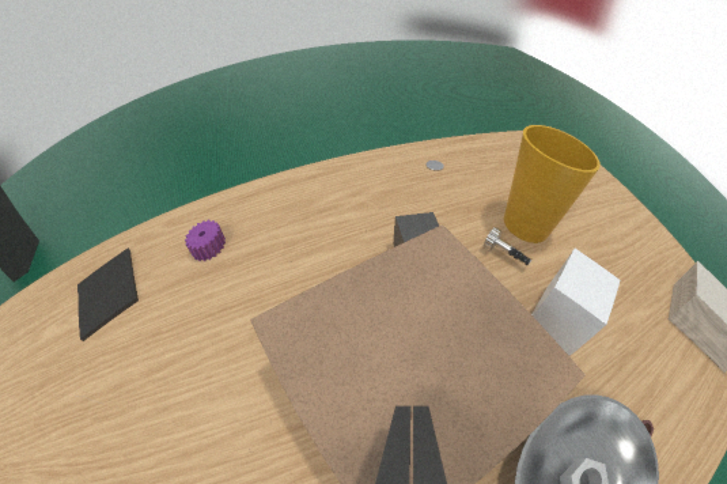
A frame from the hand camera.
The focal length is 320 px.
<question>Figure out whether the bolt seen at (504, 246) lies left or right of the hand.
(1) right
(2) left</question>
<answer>(1) right</answer>
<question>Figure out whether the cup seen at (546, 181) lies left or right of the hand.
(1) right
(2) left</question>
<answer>(1) right</answer>
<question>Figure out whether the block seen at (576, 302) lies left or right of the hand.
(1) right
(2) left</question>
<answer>(1) right</answer>
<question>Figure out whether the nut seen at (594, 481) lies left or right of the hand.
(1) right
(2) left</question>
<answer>(1) right</answer>
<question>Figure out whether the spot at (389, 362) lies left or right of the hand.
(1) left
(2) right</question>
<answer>(1) left</answer>
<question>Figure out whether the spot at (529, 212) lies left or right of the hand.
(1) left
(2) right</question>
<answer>(2) right</answer>
